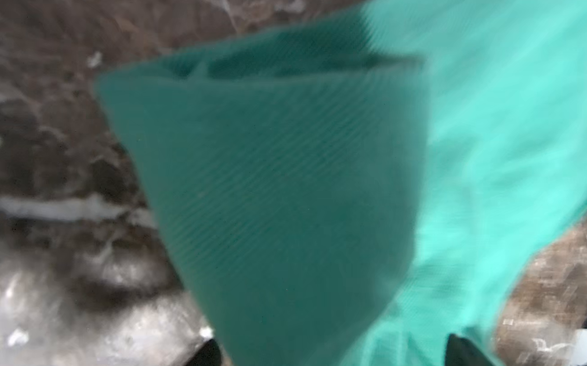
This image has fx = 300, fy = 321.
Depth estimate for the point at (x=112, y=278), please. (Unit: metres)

0.11 m

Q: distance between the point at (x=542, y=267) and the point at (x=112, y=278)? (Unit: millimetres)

388 mm

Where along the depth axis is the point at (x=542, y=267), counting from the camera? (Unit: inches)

12 in

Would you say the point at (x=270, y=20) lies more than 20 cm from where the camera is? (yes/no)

no

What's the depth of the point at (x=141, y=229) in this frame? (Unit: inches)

4 in

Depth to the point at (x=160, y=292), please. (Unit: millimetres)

117 mm

